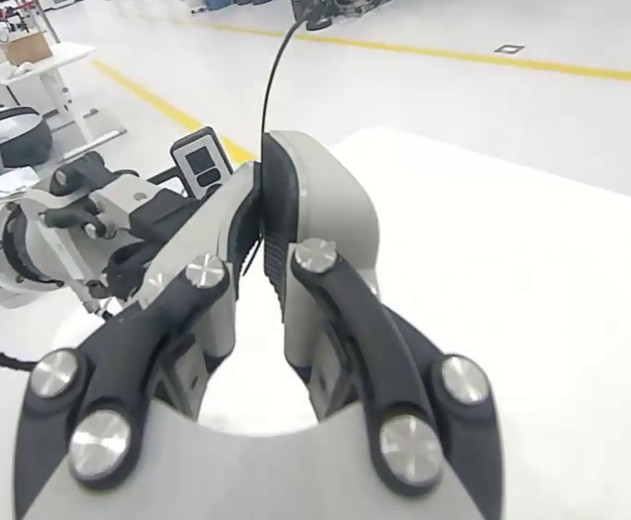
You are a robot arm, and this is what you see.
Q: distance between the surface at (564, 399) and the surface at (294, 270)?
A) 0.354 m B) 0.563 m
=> A) 0.354 m
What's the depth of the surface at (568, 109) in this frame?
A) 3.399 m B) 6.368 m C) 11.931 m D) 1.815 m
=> D) 1.815 m
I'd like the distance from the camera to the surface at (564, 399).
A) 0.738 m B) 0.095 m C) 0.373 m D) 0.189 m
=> C) 0.373 m
